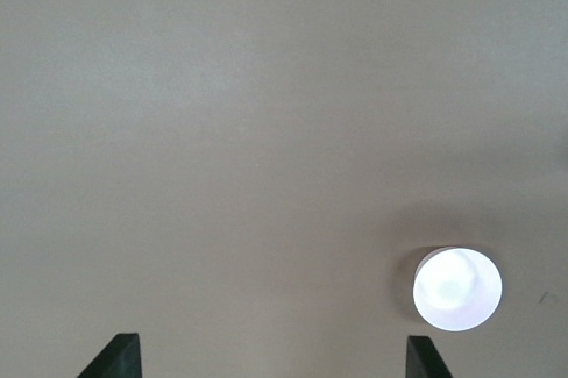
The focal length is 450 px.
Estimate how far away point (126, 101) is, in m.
0.62
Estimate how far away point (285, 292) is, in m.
0.66
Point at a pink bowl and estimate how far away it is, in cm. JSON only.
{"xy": [456, 289], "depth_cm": 64.2}
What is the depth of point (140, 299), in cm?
66.6
